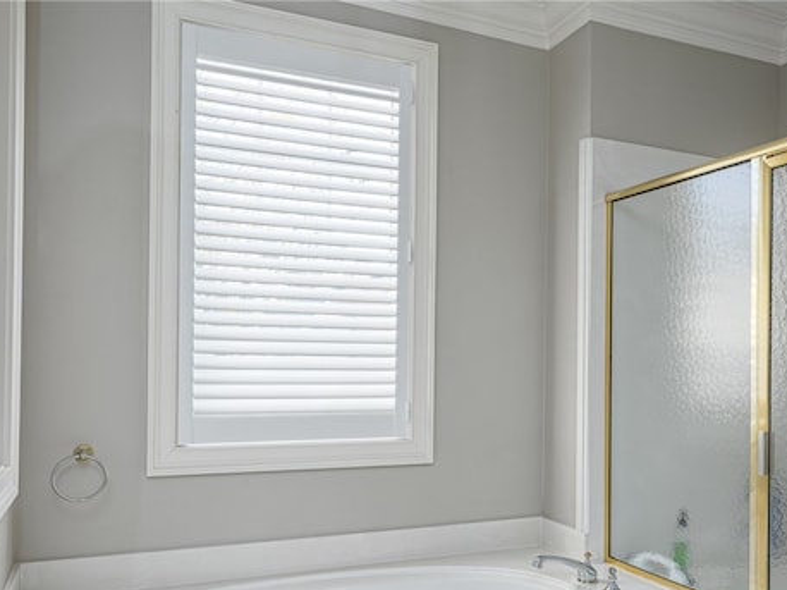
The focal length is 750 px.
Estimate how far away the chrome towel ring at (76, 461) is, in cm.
216.8
